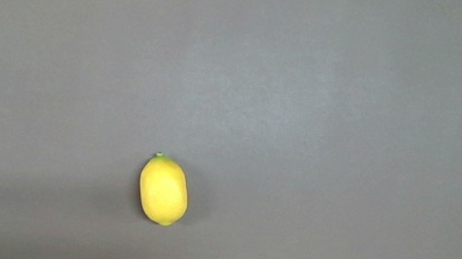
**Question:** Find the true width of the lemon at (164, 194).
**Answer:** Somewhere near 5.6 cm.

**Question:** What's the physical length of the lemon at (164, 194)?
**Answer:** I make the lemon at (164, 194) about 9.1 cm.

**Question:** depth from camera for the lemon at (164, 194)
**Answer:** That's 54.8 cm.

